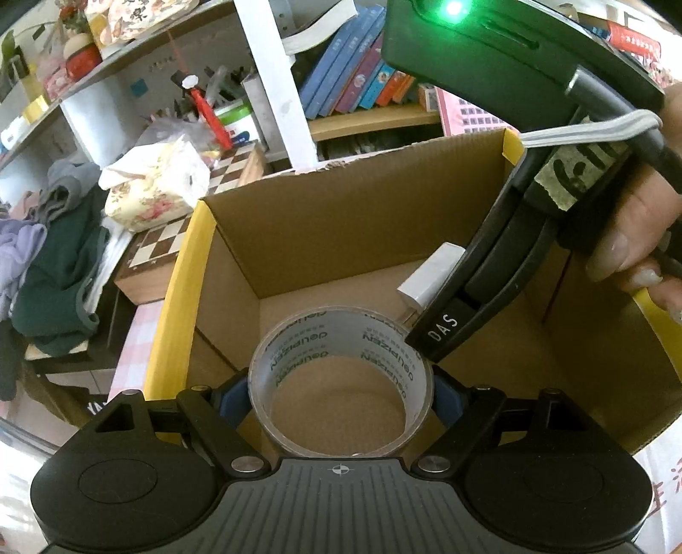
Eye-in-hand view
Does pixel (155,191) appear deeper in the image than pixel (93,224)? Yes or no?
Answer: no
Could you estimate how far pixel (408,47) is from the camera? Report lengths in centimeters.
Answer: 6.5 cm
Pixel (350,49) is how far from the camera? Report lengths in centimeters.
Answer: 39.7 cm
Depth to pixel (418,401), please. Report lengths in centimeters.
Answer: 11.9 cm
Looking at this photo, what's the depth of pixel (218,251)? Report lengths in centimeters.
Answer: 21.7 cm
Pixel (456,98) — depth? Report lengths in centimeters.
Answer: 38.3 cm
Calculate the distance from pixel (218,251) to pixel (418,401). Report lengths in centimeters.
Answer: 17.1 cm
